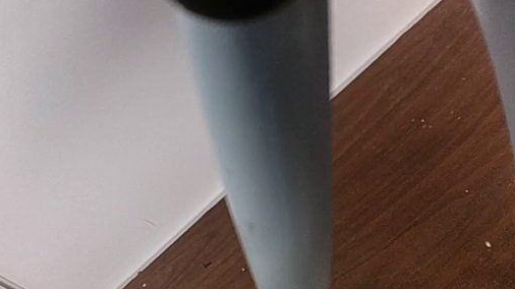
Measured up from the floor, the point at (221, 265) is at 0 centimeters.
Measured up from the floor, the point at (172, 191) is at 5 centimeters.
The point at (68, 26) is 30 centimeters above the floor.
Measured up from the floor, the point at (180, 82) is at 15 centimeters.
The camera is 27 centimeters above the floor.
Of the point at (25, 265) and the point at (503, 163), the point at (25, 265) is higher.
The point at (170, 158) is 8 centimeters above the floor.
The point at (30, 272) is 13 centimeters above the floor.
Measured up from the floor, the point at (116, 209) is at 9 centimeters.
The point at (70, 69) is 27 centimeters above the floor.
